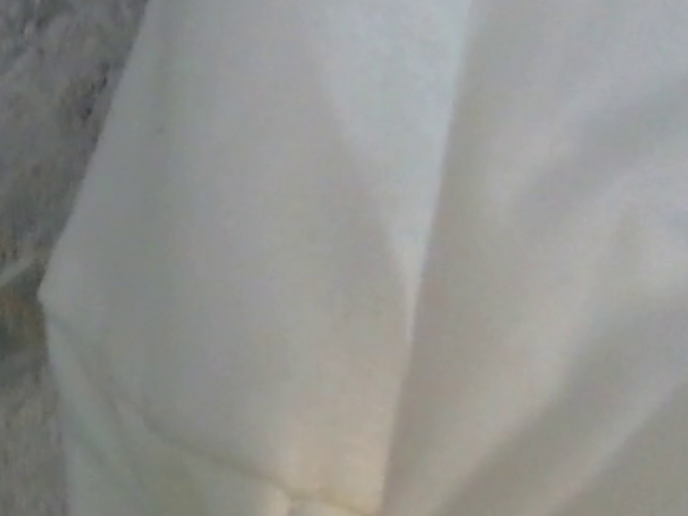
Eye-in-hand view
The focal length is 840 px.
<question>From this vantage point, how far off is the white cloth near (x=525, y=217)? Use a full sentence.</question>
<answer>The camera sees the white cloth near (x=525, y=217) at a depth of 110 millimetres.</answer>
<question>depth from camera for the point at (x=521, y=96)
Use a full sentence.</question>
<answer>Along the camera's viewing axis, the point at (x=521, y=96) is 110 millimetres out.</answer>
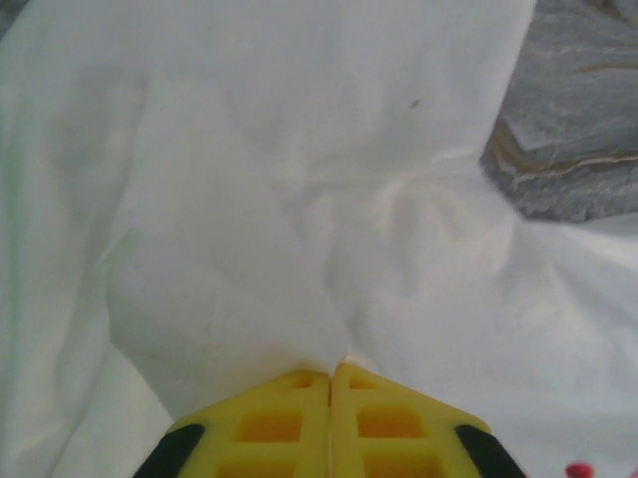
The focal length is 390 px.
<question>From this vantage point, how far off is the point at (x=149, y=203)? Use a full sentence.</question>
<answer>The camera sees the point at (x=149, y=203) at a depth of 129 millimetres.</answer>
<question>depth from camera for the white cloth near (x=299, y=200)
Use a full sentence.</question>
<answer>Along the camera's viewing axis, the white cloth near (x=299, y=200) is 151 millimetres out.</answer>
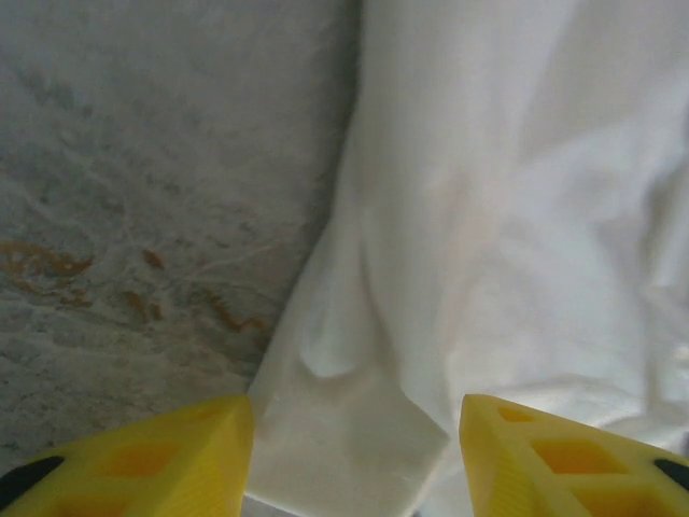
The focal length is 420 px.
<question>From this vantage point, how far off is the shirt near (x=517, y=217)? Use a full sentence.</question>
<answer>The camera sees the shirt near (x=517, y=217) at a depth of 125 millimetres.</answer>
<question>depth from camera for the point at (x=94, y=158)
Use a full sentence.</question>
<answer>Along the camera's viewing axis, the point at (x=94, y=158) is 73 millimetres out.</answer>
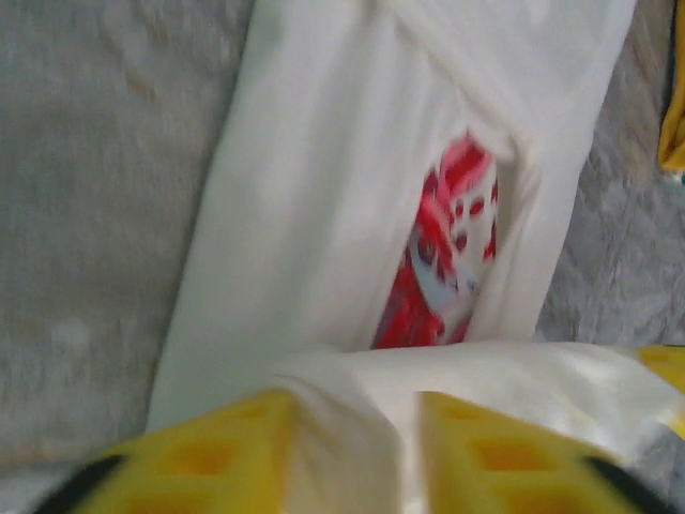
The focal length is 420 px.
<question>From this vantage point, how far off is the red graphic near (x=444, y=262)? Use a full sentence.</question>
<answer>The camera sees the red graphic near (x=444, y=262) at a depth of 236 millimetres.</answer>
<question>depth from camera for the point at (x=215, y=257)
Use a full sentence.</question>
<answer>Along the camera's viewing axis, the point at (x=215, y=257) is 156 millimetres out.</answer>
